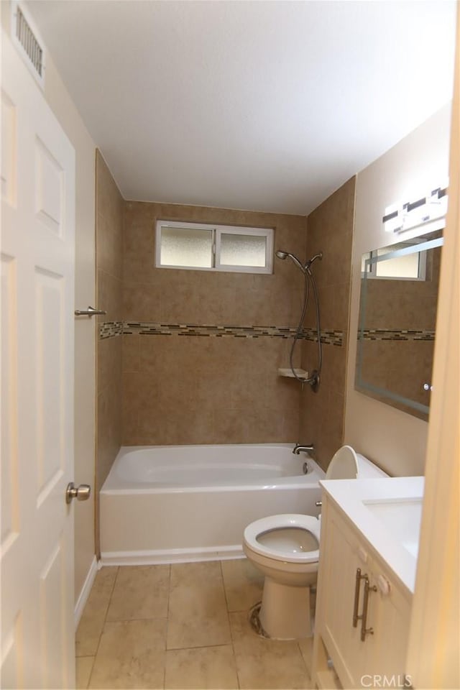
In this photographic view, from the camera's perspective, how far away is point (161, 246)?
2982 mm

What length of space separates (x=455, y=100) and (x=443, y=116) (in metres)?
1.19

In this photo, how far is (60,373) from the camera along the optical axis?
3.34 feet

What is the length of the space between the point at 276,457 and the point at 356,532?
1.99m

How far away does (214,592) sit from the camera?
1.95 meters

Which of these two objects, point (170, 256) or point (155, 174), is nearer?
point (155, 174)

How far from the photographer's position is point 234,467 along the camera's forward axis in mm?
3037

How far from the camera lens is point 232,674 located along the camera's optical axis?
1.49 m

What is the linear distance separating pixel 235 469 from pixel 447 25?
114 inches

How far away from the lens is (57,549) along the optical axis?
3.27 feet

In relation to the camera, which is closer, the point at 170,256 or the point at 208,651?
the point at 208,651

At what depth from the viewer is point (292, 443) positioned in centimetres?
315

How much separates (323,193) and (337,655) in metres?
2.55

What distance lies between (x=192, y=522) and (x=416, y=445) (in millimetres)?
1428

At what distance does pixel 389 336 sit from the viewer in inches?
70.9

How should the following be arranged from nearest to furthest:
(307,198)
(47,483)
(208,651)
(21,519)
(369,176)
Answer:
1. (21,519)
2. (47,483)
3. (208,651)
4. (369,176)
5. (307,198)

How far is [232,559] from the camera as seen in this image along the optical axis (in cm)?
224

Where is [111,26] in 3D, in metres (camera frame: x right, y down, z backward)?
(-0.39, -1.04, -1.14)

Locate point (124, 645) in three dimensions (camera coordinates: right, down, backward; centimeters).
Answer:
(-48, 138, -160)

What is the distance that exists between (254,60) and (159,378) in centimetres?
225

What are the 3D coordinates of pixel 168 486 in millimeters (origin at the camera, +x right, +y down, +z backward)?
(-394, 905, -2248)

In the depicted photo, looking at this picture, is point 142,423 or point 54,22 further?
point 142,423

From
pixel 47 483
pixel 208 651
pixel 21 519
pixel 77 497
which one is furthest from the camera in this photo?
pixel 208 651
